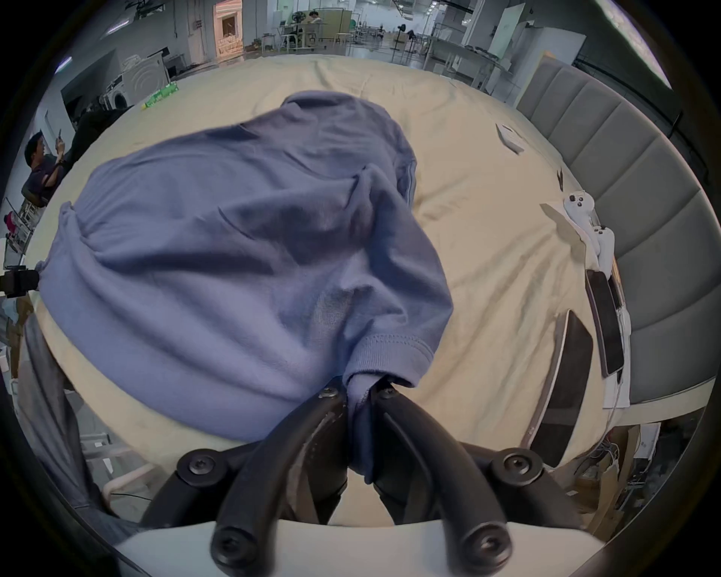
distance camera to the spot at pixel (481,136) - 28 cm.
distance camera to the spot at pixel (287,276) - 15 cm.
distance camera to the spot at pixel (221,194) - 16 cm.
distance camera to the spot at pixel (179,296) - 12 cm.
distance camera to the spot at pixel (434,246) - 17 cm.
distance camera to the spot at pixel (498,310) - 15 cm.
